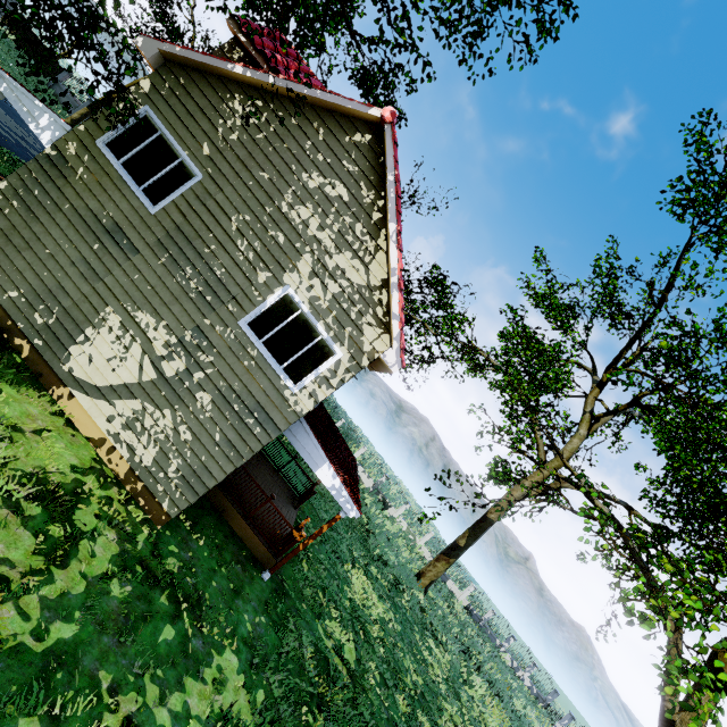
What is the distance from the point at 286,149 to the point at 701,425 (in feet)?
79.2

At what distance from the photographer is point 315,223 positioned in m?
8.12

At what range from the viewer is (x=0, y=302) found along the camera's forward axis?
780 cm

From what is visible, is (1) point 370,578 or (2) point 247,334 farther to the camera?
(1) point 370,578

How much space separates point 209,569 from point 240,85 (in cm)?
1100

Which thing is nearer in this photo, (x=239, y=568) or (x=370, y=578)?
(x=239, y=568)

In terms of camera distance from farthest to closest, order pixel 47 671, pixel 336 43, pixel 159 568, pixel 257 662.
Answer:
1. pixel 336 43
2. pixel 257 662
3. pixel 159 568
4. pixel 47 671

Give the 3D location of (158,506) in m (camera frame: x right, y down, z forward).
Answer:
(-4.46, 3.10, 7.91)

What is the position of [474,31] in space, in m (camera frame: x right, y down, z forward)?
(2.17, -6.51, 7.12)

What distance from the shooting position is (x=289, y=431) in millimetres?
10047

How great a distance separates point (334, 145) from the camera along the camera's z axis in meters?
8.16

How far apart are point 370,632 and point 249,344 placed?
12.1 metres

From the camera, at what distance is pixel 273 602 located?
31.6 feet

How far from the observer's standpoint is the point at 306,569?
12484 millimetres

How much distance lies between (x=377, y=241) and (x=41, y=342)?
7.62 meters

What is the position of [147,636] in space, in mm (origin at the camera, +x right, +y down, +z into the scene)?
(-3604, 4550, 6055)

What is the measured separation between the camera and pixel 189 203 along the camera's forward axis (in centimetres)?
802

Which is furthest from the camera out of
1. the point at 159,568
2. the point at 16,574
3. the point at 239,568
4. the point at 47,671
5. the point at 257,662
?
the point at 239,568

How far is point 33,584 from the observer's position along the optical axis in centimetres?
515

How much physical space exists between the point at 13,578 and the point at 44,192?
758cm

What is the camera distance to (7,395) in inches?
268

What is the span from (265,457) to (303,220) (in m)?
10.4

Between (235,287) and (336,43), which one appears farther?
(336,43)
